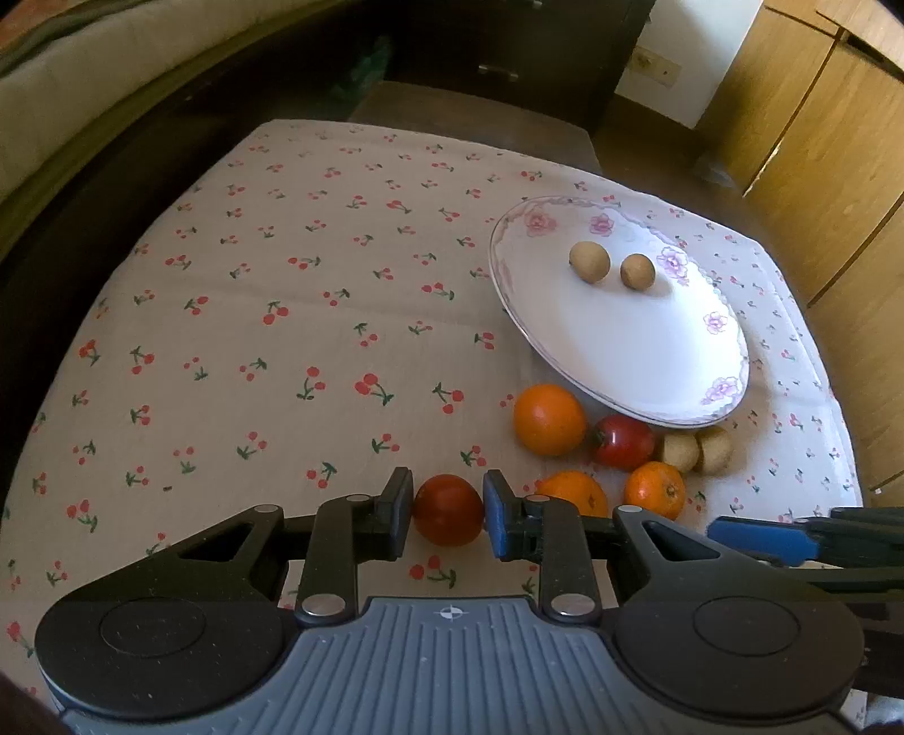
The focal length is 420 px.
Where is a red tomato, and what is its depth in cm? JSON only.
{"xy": [448, 510], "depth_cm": 14.1}
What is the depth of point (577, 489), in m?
0.164
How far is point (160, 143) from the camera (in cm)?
21.7
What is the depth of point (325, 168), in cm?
29.3
